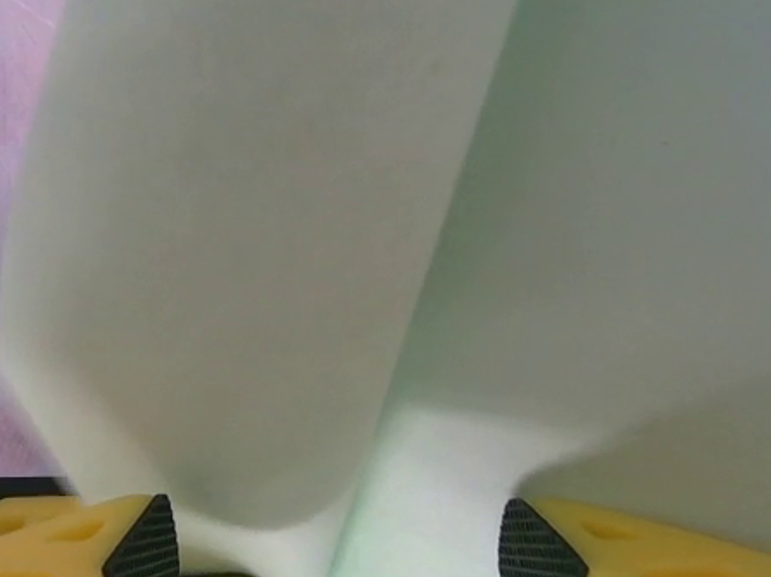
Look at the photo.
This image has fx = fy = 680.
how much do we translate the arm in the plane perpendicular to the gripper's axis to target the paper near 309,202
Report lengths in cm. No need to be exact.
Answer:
Left 0cm / up 4cm
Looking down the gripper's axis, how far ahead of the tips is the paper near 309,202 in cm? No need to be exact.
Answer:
1cm
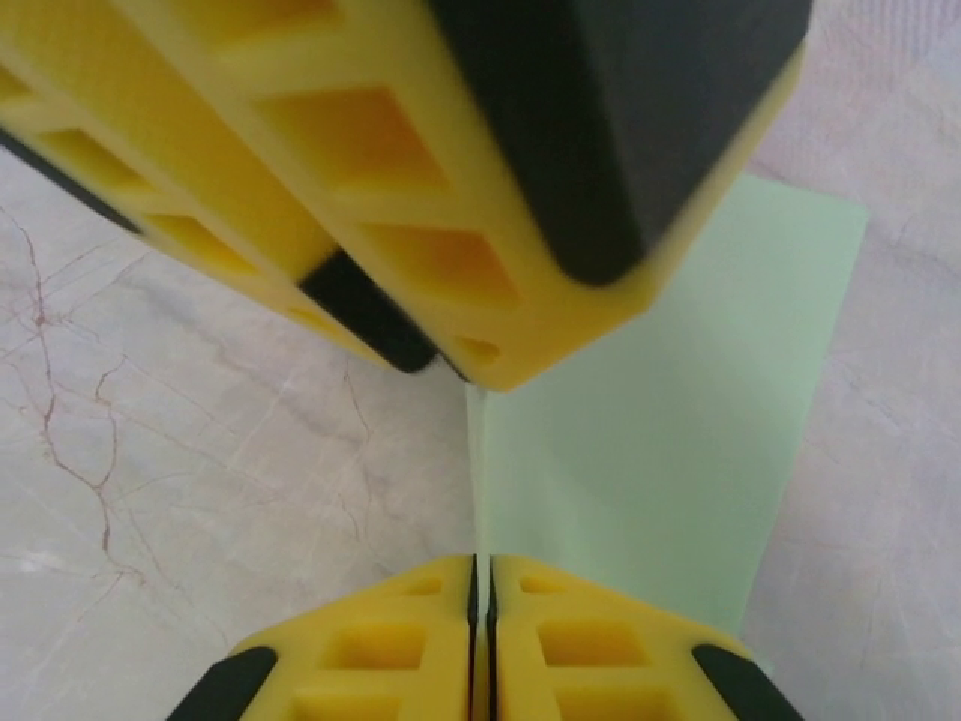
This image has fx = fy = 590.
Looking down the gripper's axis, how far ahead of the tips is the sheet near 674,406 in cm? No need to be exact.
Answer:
6cm
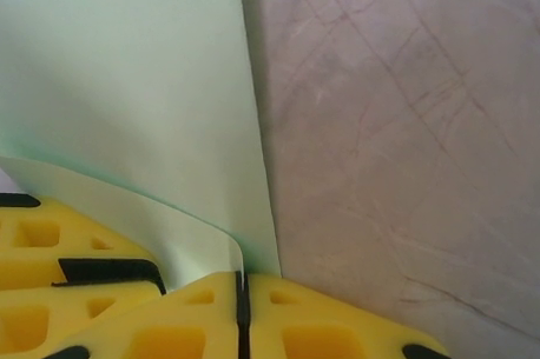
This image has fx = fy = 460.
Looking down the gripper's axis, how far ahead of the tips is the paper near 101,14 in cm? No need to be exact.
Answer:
1cm
